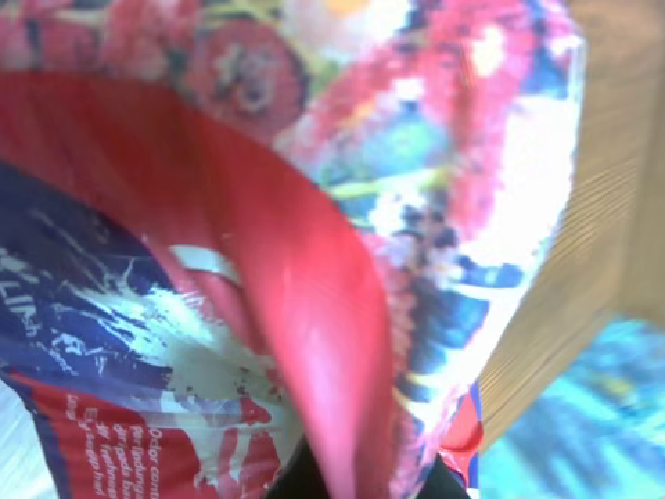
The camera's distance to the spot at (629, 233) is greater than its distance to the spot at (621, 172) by 85 mm.
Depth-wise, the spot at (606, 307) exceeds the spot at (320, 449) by 558 mm.
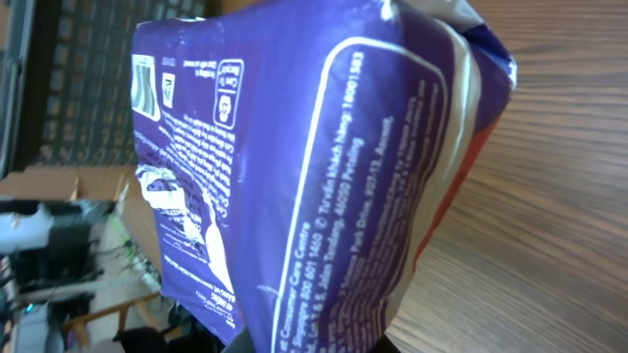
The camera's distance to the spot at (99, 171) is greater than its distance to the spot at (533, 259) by 570 mm.
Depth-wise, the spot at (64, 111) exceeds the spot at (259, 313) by 401 mm.
